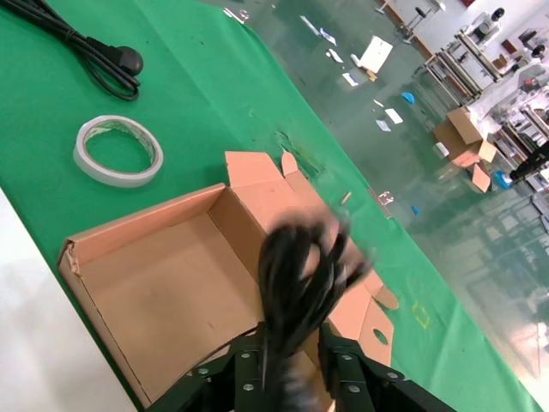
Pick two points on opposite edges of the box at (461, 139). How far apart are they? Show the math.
True size ≈ 55.7 cm
Endpoints: (446, 120), (478, 160)
Size in the image = √((478 − 446)² + (160 − 120)²) = 51 px
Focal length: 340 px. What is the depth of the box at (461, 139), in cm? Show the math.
Distance from the camera = focal length × true size ÷ size in the image = 340 × 55.7 ÷ 51 = 371.3 cm
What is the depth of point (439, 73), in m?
5.324
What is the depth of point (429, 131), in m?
3.885
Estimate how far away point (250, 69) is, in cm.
66.8
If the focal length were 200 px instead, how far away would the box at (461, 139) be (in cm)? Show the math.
Distance from the camera = focal length × true size ÷ size in the image = 200 × 55.7 ÷ 51 = 218.4 cm
